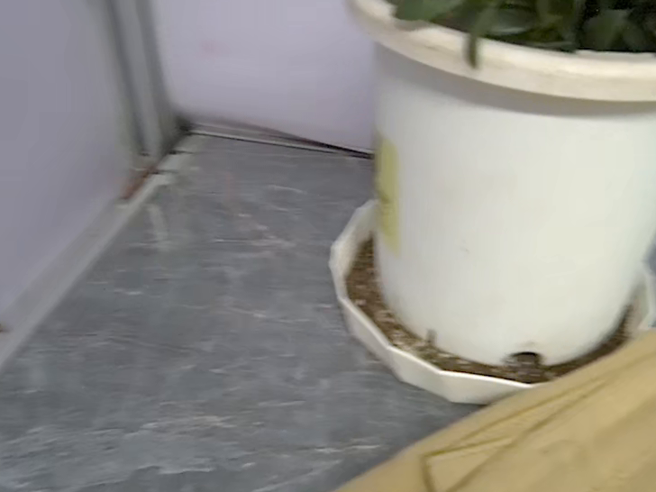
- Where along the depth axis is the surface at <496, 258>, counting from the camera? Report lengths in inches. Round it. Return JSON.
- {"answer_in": 10}
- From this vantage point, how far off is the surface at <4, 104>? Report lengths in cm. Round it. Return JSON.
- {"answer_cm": 35}
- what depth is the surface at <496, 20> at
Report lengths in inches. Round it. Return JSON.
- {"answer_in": 8}
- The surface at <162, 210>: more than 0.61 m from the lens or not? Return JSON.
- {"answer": false}
